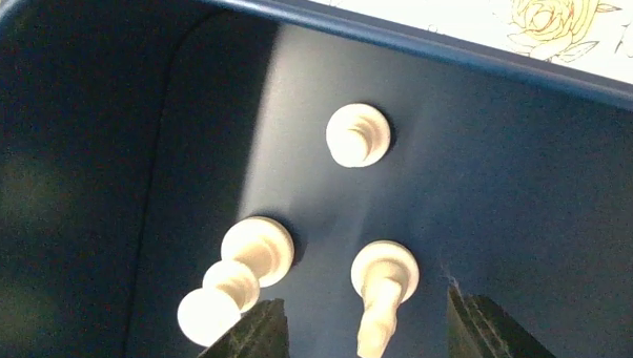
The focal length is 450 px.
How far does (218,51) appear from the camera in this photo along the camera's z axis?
0.391 ft

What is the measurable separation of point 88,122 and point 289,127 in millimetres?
46

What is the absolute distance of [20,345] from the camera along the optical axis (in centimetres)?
9.6

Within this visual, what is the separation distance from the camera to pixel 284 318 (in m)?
0.097

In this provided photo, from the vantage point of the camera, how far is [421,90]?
11.2 centimetres

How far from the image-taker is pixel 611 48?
4.00 inches

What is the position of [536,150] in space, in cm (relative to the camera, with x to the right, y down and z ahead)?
(5.6, -0.7, 10.9)

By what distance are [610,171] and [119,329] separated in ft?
0.466

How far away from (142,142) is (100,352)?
5.9cm

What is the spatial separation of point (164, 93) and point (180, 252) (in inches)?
1.77

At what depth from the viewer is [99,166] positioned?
0.342 feet

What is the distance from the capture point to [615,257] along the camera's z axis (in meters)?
0.111

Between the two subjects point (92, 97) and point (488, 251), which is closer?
point (92, 97)

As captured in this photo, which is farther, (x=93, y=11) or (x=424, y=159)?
(x=424, y=159)

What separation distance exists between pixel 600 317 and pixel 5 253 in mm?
136

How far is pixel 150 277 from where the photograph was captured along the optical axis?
0.454 ft

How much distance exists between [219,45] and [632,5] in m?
0.103

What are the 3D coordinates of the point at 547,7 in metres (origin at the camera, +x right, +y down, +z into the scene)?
(0.056, -0.042, 0.103)

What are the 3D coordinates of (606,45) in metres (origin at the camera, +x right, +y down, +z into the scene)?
(0.071, -0.033, 0.102)

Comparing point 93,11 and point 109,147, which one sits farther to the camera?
point 109,147

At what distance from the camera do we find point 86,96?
92 mm
